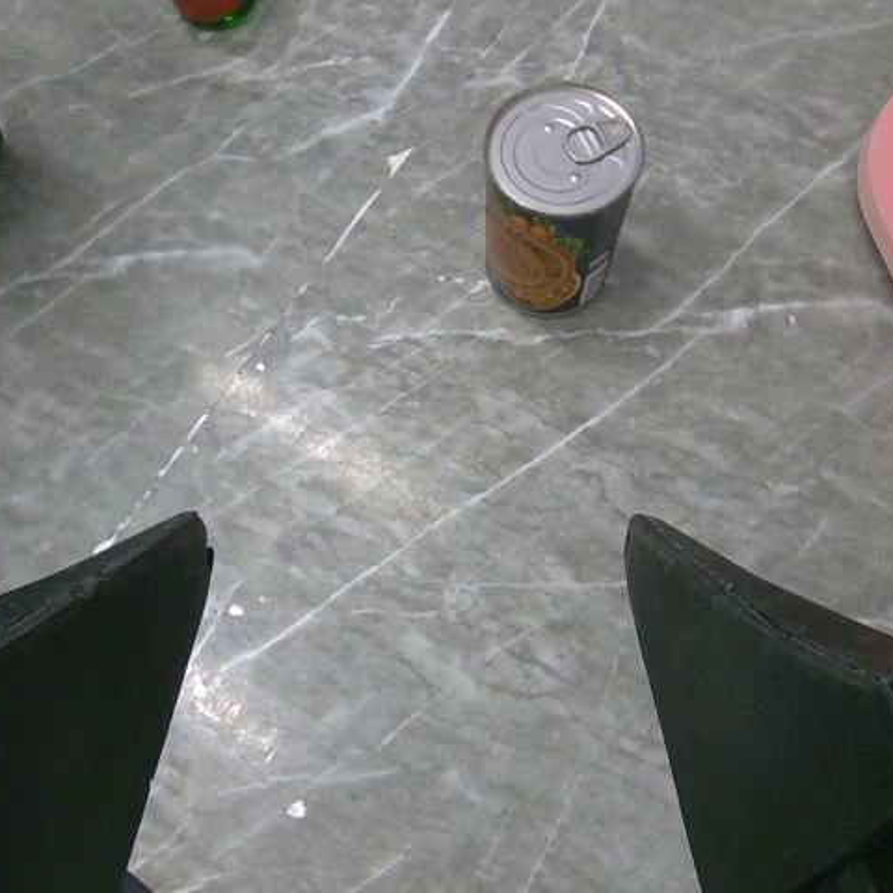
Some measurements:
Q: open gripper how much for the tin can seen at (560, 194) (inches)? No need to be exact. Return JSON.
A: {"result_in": 3}
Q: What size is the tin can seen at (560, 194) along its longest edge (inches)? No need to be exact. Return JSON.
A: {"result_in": 5}
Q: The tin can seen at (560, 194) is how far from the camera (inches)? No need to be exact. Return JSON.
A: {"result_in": 13}
